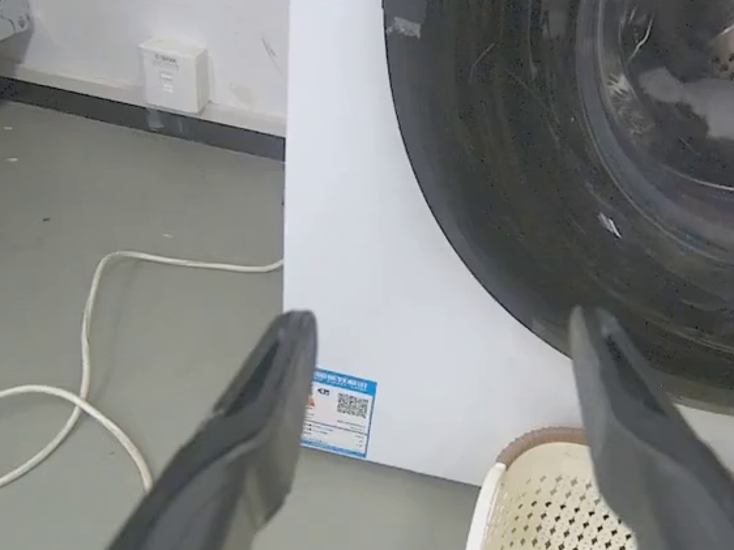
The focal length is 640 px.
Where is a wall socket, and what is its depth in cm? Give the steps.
Location: (173, 58)
Endpoints: (174, 39), (174, 111)
Apparent span = 111 - 39 = 72 px
Real span ≈ 11.0 cm
Depth = focal length × real span / apparent span = 640 × 11.0 / 72 = 97.8 cm
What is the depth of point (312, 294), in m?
0.479
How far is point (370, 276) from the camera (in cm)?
46.1
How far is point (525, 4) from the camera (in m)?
0.318
